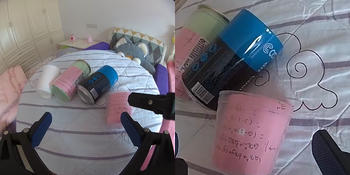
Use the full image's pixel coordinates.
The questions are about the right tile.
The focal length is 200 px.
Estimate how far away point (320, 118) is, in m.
0.176
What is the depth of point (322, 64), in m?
0.199
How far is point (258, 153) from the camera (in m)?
0.149
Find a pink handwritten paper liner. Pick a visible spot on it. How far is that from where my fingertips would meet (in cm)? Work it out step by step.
Where the fingertips would meet: pixel (245, 135), depth ≈ 12.9 cm
Pink handwritten paper liner: pixel (251, 136), depth ≈ 15.1 cm
Forward = object depth - fingertip depth = 15.1 - 12.9 = 2.2 cm
Right of the fingertips ≈ 0.5 cm
Down from the fingertips ≈ 0.7 cm
Straight-line distance = sqrt(forward^2 + right^2 + down^2) = sqrt(2.2^2 + 0.5^2 + 0.7^2) = 2.4 cm
